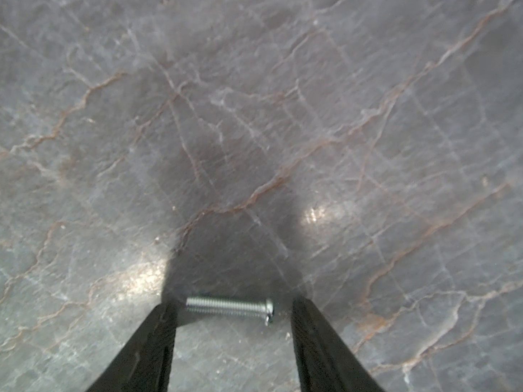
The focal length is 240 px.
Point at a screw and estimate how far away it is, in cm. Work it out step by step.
Pixel: (199, 304)
Endpoints: (187, 309), (273, 312)
Apparent size = sqrt((273 - 187)^2 + (312 - 309)^2) = 86 px
Physical size ≈ 3.5 cm
Distance = focal length * physical size / apparent size = 240 * 3.5 / 86 = 9.8 cm
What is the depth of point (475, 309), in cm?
9.6
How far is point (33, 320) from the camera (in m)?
0.100
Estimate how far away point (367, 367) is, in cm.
10.4
